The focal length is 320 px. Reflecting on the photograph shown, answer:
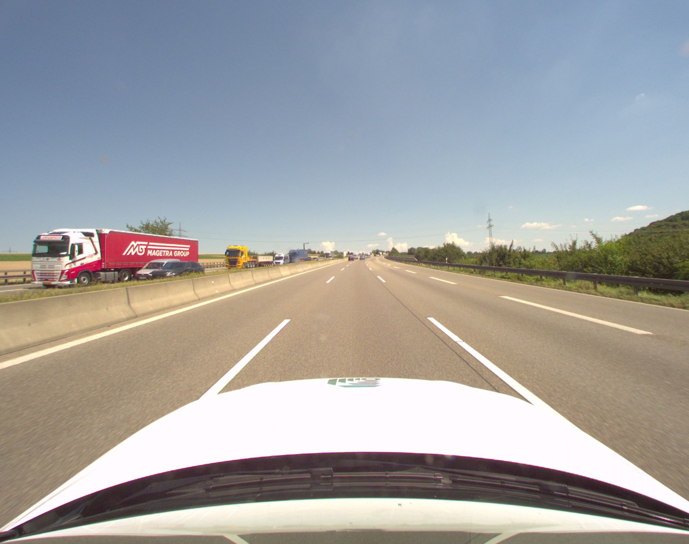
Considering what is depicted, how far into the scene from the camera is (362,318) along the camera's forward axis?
8.28 meters

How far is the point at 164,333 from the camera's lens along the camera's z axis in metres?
7.04

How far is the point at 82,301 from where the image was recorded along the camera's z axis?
7.34 m

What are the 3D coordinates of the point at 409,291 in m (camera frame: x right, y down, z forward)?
(2.87, 0.85, 14.37)

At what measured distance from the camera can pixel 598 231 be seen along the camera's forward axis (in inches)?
707

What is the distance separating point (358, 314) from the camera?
348 inches

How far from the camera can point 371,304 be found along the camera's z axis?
1053 centimetres

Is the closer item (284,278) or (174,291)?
(174,291)

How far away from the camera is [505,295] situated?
40.6 ft

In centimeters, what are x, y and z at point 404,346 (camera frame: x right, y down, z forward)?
(103, 125, 562)

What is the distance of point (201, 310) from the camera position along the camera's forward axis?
9955mm

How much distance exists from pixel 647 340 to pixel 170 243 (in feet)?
113

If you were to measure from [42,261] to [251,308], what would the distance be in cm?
1923

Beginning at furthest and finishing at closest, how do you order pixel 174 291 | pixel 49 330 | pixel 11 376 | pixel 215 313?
1. pixel 174 291
2. pixel 215 313
3. pixel 49 330
4. pixel 11 376

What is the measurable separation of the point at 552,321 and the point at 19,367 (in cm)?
989

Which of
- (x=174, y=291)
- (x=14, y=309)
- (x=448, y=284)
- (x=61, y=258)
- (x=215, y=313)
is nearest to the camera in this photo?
(x=14, y=309)

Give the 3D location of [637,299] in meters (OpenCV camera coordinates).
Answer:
(9.70, 0.89, 10.62)

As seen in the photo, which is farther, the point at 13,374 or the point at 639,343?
the point at 639,343

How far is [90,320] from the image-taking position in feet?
24.2

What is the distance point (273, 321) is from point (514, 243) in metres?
30.9

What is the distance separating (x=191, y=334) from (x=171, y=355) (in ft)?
4.92

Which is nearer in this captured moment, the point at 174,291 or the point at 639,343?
the point at 639,343

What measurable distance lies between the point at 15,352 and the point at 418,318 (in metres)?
7.74
